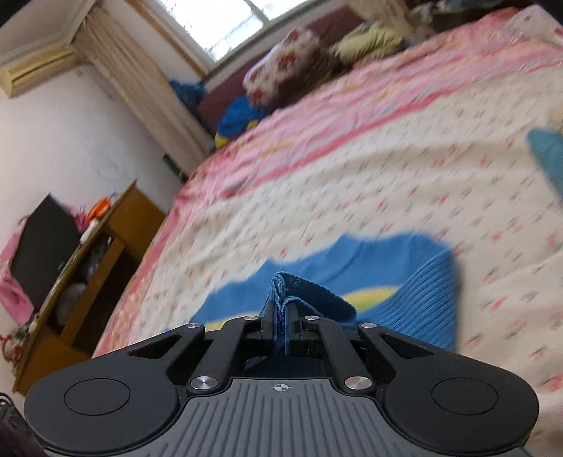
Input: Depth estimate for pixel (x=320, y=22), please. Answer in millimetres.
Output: approximately 1407 millimeters
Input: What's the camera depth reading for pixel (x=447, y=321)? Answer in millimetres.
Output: approximately 162 millimeters
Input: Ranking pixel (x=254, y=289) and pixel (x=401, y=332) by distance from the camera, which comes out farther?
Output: pixel (x=254, y=289)
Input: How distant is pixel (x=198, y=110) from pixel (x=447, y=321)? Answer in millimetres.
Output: approximately 2458 millimeters
